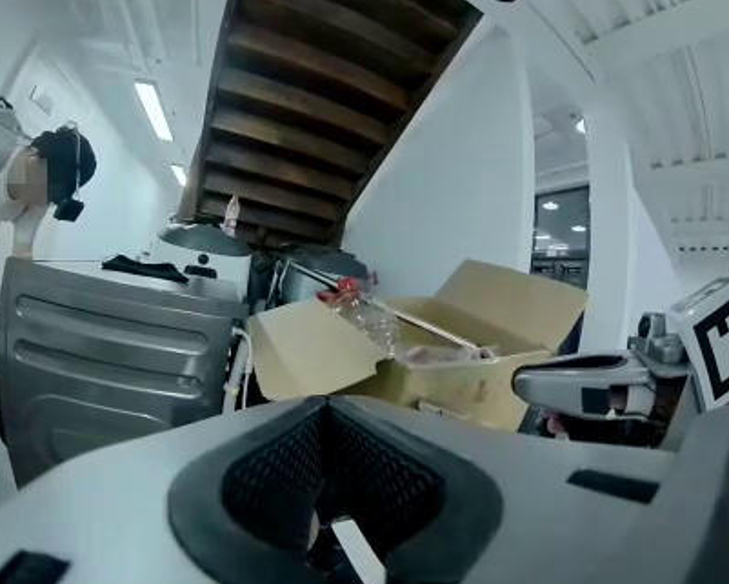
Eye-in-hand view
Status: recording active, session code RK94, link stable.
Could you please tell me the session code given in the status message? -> RK94
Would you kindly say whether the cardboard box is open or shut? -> It is open.
Is the point at 466,308 nearer to the point the photo was taken from than the point at 479,119? Return a boolean. -> true
Given the grey machine @ 109,350 and the point at 93,250, return the one farther from the camera. -> the point at 93,250
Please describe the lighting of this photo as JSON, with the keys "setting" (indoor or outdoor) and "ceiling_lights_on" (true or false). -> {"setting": "indoor", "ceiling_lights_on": true}
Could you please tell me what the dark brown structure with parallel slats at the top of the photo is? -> It is a wooden staircase seen from below.
Between the point at 195,268 and the point at 397,392, what's closest to the camera? -> the point at 397,392
Is the point at 162,322 more than 20 centimeters from where the picture was taken? Return a boolean. -> true
